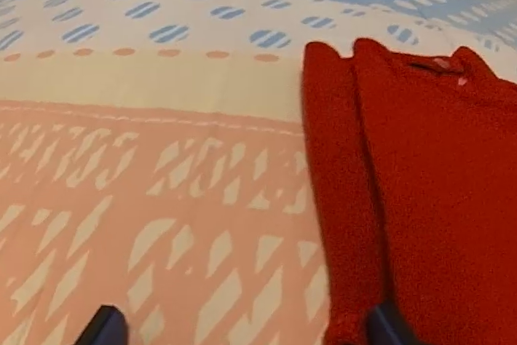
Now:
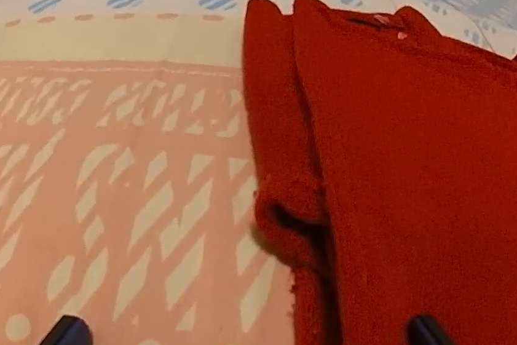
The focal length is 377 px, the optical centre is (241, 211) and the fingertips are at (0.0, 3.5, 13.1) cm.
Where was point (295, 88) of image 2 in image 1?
[361, 153]
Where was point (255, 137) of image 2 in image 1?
[323, 218]
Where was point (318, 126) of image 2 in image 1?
[386, 199]
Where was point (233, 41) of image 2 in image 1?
[291, 89]
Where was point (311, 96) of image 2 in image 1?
[377, 162]
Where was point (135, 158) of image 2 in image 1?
[195, 238]
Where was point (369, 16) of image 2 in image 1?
[430, 60]
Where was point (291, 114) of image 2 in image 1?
[359, 188]
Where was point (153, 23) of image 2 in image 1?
[203, 63]
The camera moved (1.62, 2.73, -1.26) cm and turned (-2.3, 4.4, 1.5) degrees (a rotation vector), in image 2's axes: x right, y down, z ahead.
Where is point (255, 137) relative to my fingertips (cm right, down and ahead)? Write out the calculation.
In image 1: (323, 218)
Lens distortion: small
Corrected for the turn = (323, 218) rotated by (2.3, -4.4, -1.5) degrees = (293, 201)
Parallax in y = 201 - 137 = 64 px
Pixels from centre = 201 - 211 = -10 px
Depth = (focal length * move down - pixels from centre * move ahead) / parallax = (377 * 2.73 - (-10) * (-1.26)) / 64 = (1029.21 - 12.6) / 64 = 1016.61 / 64 = 15.9 cm
Right of the camera = (x - centre x) * depth / focal length = (255 - 241) * 15.9 / 377 = 0.6 cm
Down from the camera = (y - centre y) * depth / focal length = (137 - 211) * 15.9 / 377 = -3.1 cm
Offset = (right, down, depth) - fingertips = (0.6, -3.1, 15.9) - (0.0, 3.5, 13.1) = (0.6, -6.6, 2.8) cm
Between the fingers? no
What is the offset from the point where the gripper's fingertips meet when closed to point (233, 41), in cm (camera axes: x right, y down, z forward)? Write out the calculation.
In image 1: (291, 89)
Lens distortion: too large to triangulate
Estimated depth: about 22.0 cm
Right of the camera: about -0.5 cm
Down from the camera: about -10.7 cm
Offset = (right, down, depth) - fingertips = (-0.5, -10.7, 22.0) - (0.0, 3.5, 13.1) = (-0.5, -14.2, 8.9) cm
Between the fingers? no
